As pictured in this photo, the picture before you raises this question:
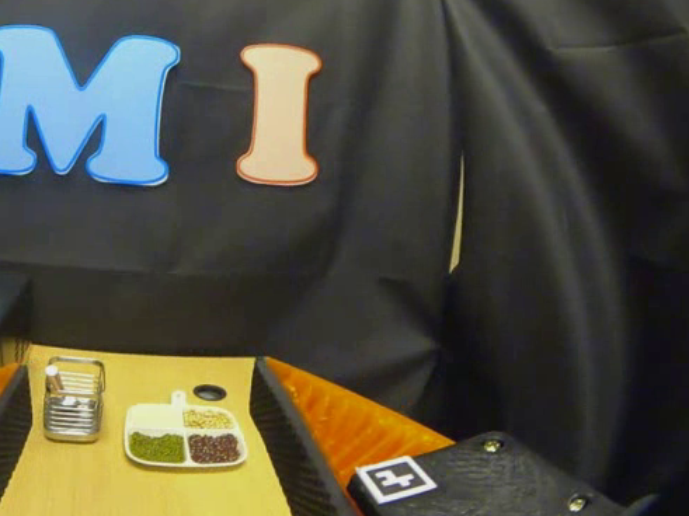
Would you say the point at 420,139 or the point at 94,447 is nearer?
the point at 94,447

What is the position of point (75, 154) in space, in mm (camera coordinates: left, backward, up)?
(435, -623, 189)

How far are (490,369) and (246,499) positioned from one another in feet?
1.803

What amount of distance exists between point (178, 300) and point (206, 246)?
0.406 ft

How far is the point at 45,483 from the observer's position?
1.179ft

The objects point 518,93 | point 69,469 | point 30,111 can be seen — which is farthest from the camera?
point 518,93

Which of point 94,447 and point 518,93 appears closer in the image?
point 94,447

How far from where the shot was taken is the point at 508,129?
0.825m

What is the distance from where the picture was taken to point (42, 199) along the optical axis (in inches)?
24.32

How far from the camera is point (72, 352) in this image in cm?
68.0

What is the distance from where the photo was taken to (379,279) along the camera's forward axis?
0.931 meters

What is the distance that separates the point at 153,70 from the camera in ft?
2.169

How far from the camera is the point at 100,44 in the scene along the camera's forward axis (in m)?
0.606

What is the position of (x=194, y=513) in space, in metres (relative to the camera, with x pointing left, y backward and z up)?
(0.116, -0.402, -0.318)

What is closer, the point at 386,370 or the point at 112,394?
the point at 112,394

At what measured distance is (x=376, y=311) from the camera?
0.935 m

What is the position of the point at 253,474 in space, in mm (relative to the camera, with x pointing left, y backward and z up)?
(77, -495, -301)

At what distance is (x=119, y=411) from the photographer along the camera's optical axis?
55.0 cm

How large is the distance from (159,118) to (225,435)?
0.583 m

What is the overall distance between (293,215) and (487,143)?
42.6 centimetres

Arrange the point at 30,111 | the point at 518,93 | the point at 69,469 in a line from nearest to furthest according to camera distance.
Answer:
the point at 69,469
the point at 30,111
the point at 518,93

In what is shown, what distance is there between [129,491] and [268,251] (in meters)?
0.535

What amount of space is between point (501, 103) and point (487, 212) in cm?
23.8
